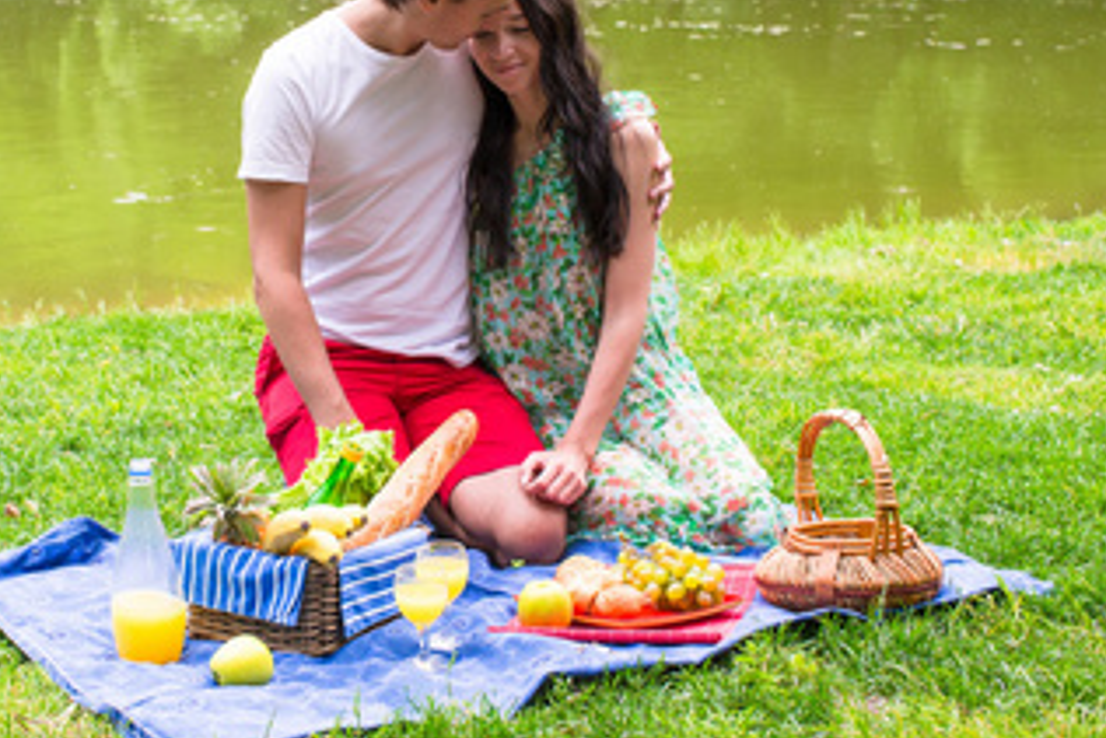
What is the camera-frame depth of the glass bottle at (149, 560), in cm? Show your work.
Edges: (149, 459), (149, 664)
Real size parallel to the image plane ≈ 39.5 cm
Apparent size = 664 − 459 = 205 px
Focal length ≈ 1780 px
Distance = focal length × real size / apparent size = 1780 × 39.5 / 205 = 343.0 cm
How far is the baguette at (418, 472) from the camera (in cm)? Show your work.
Edges: (470, 410), (355, 549)
Real size parallel to the image plane ≈ 36.4 cm
Apparent size = √((470 − 355)² + (549 − 410)²) = 180 px
Distance = focal length × real size / apparent size = 1780 × 36.4 / 180 = 360.0 cm
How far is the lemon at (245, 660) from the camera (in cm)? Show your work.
Edges: (209, 662), (274, 662)
Real size parallel to the image plane ≈ 12.1 cm
Apparent size = 274 − 209 = 65 px
Distance = focal length × real size / apparent size = 1780 × 12.1 / 65 = 331.4 cm
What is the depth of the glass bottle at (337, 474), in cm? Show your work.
Edges: (358, 451), (308, 506)
Real size parallel to the image plane ≈ 15.1 cm
Apparent size = √((358 − 308)² + (506 − 451)²) = 74 px
Distance = focal length × real size / apparent size = 1780 × 15.1 / 74 = 363.2 cm
